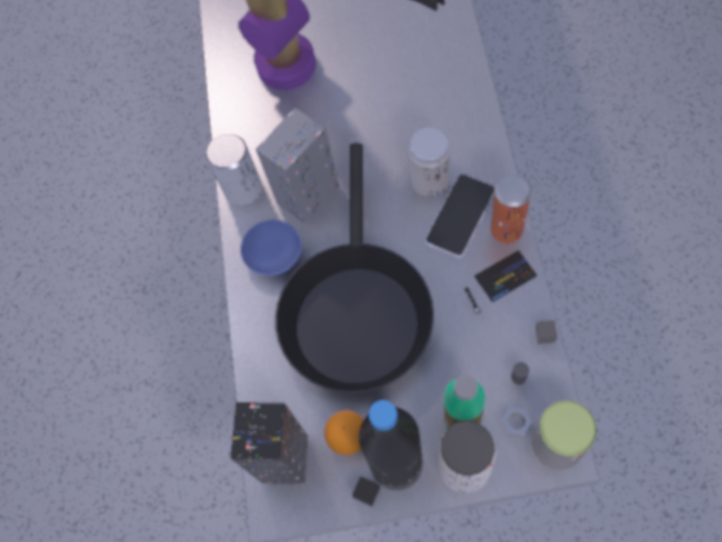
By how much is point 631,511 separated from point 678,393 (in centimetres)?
30.9

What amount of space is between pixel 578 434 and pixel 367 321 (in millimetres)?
368

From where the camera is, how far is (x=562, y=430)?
104.9cm

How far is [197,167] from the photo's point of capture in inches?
90.27

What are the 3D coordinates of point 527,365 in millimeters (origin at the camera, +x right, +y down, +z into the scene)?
(241, 137, 1159)

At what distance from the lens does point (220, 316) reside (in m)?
2.103

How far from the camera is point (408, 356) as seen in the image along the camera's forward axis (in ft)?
3.973

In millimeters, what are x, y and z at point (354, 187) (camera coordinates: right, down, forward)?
(-9, -132, 1280)

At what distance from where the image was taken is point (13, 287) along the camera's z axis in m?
2.193

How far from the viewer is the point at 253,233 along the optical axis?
1.312 meters

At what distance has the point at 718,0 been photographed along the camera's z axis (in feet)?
7.754

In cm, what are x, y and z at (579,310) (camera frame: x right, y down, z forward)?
(55.2, 9.9, 201.9)

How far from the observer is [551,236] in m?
2.107

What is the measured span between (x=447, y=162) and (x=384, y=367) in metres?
0.331

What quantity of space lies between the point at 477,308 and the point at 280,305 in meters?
0.301

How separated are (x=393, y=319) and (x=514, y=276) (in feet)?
0.666

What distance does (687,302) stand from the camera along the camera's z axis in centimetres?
200.0
